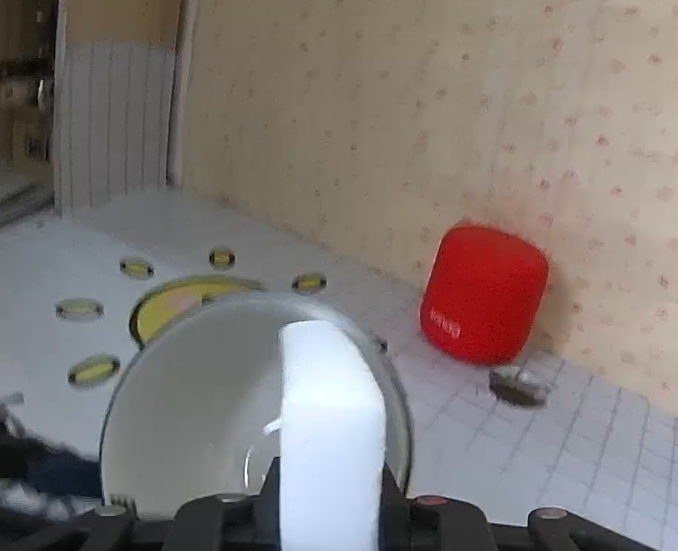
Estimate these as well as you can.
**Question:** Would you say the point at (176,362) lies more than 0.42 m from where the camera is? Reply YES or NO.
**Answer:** NO

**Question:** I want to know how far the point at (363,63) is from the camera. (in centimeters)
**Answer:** Approx. 41.9 cm

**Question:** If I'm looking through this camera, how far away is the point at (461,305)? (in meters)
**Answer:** Approx. 0.357 m

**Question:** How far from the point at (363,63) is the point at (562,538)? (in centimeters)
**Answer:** Approx. 40.4 cm

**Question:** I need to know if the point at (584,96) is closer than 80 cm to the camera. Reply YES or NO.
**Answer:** YES

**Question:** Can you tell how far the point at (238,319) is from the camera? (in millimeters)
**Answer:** Approx. 176 mm

